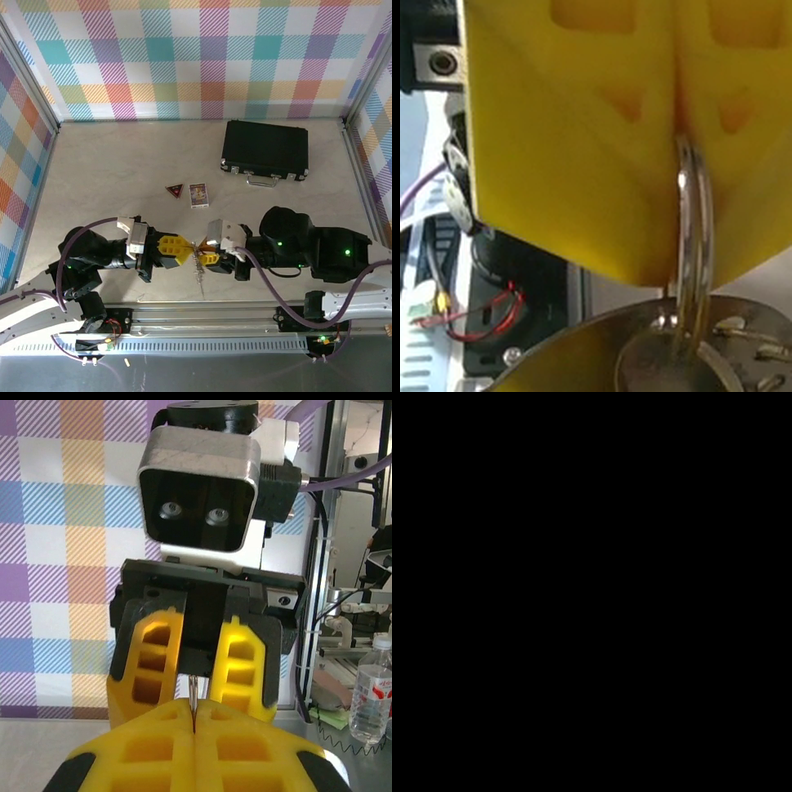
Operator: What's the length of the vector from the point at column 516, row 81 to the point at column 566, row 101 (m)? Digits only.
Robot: 0.007
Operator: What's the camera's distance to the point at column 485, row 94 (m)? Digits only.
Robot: 0.084
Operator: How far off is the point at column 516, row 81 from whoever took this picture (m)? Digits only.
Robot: 0.080
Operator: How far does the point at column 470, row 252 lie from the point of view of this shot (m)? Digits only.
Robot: 0.527
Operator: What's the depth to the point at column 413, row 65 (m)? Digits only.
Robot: 0.155
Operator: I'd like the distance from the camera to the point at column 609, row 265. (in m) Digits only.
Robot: 0.081
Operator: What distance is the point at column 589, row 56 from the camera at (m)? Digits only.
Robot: 0.079
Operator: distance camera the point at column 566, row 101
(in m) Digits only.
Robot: 0.076
